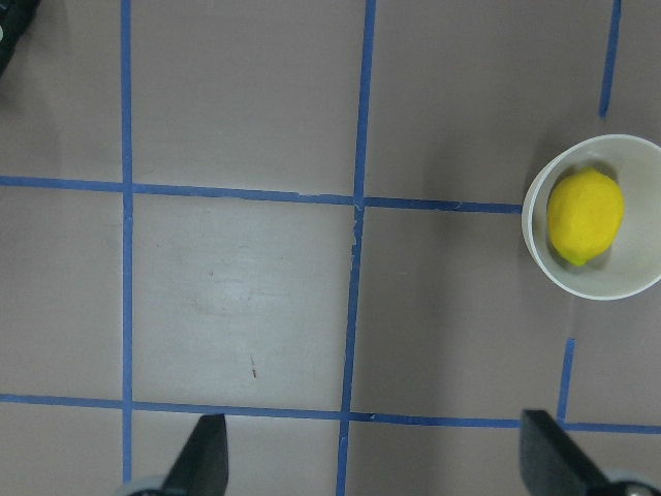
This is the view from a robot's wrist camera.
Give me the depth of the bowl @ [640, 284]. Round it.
47 cm
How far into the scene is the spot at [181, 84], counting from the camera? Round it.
48 cm
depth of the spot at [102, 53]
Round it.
47 cm
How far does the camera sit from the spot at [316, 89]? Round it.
48 cm
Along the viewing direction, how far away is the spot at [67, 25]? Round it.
47 cm
